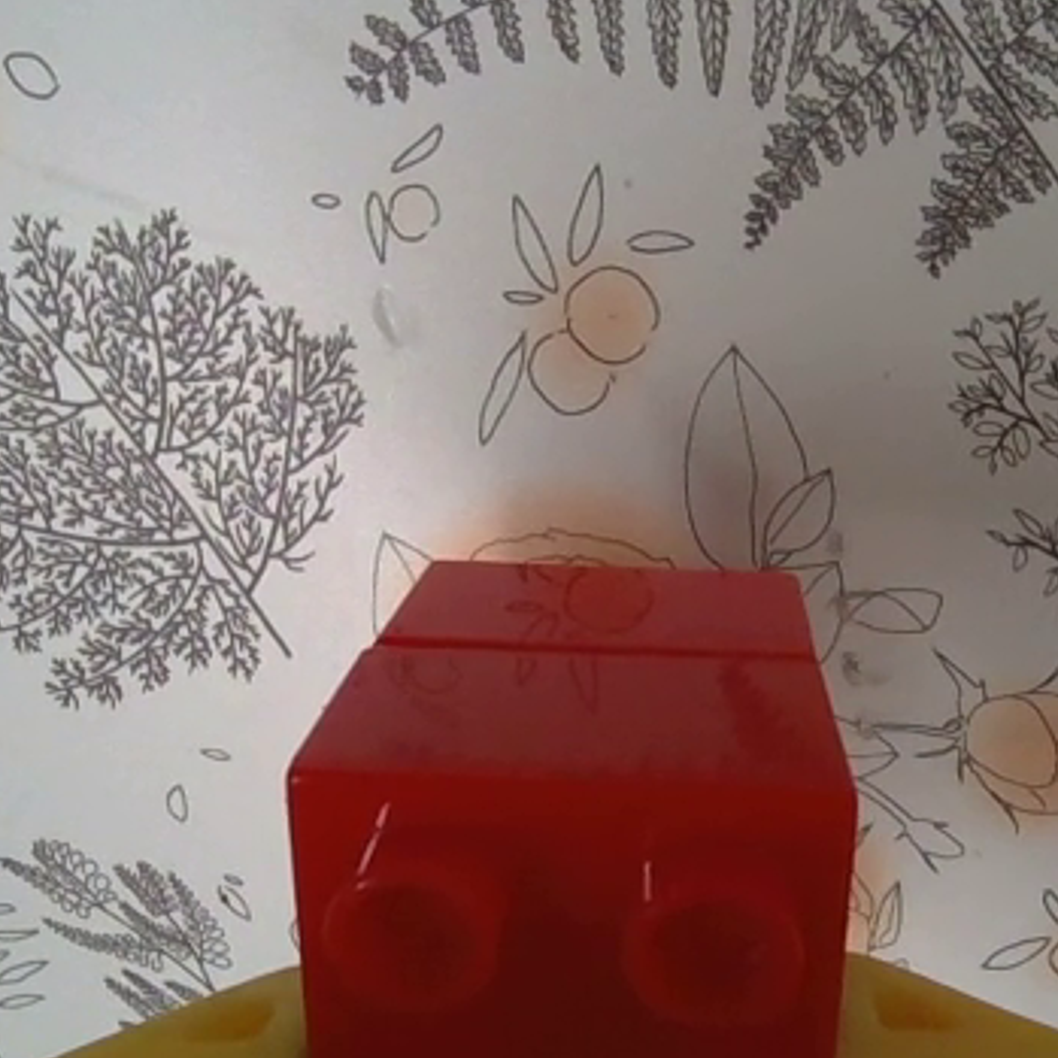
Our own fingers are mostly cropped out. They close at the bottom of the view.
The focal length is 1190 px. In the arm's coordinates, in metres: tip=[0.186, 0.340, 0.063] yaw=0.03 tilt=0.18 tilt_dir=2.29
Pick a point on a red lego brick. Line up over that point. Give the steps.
Red lego brick: pixel (574, 880)
Where the gripper would land: (566, 1022)
Gap right in the picture: about 0.002 m
Gap up in the picture: about 0.022 m
Picture right, in the arm's axes = (cos(yaw), sin(yaw)) = (cos(0.03), sin(0.03)) = (1.000, 0.030)
Picture up, in the arm's axes = (-sin(yaw), cos(yaw)) = (-0.030, 1.000)
Move = gap right * picture right + gap up * picture up = 0.002 * (1.000, 0.030) + 0.022 * (-0.030, 1.000) = (0.001, 0.022) m
Target = tip + move = (0.186, 0.340) + (0.001, 0.022) = (0.187, 0.362) m
Length of the move = sqrt(0.001^2 + 0.022^2) = 0.022 m
Lined up already (within 0.02 m)? 0.022 >= 0.02, so no
